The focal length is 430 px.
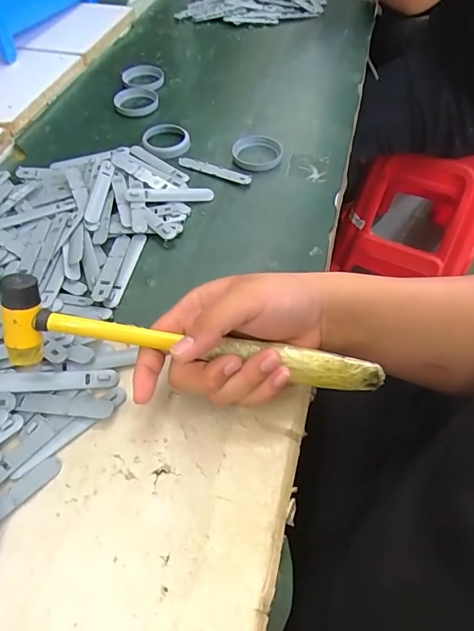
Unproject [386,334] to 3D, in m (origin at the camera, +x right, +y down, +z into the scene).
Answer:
(0.120, 0.015, 0.343)

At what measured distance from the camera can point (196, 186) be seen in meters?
0.49

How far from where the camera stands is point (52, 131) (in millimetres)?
554

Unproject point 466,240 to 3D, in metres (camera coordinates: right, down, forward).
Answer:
(0.588, -0.193, 1.097)

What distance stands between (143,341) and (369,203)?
0.97 meters

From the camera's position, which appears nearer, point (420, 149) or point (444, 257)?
point (420, 149)

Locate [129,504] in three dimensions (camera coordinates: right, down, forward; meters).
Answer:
(-0.072, 0.128, 0.288)

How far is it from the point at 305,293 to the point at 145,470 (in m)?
0.17

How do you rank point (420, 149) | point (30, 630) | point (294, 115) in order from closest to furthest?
point (30, 630), point (294, 115), point (420, 149)

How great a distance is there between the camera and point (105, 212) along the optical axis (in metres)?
0.44

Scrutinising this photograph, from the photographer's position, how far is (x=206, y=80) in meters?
0.66

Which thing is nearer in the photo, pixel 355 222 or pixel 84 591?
pixel 84 591

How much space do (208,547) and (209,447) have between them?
6.4 cm

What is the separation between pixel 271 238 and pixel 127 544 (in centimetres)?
29.3

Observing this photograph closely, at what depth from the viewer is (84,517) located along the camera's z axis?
0.929ft

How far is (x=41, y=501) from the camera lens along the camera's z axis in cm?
28.8

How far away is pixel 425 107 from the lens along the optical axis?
769 millimetres

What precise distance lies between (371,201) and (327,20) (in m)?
0.47

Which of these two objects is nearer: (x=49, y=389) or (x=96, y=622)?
(x=96, y=622)

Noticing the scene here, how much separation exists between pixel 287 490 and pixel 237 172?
1.135ft

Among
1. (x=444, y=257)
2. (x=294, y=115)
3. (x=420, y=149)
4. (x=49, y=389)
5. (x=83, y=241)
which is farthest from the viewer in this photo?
(x=444, y=257)

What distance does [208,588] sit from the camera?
26.1 cm

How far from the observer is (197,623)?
0.825 ft
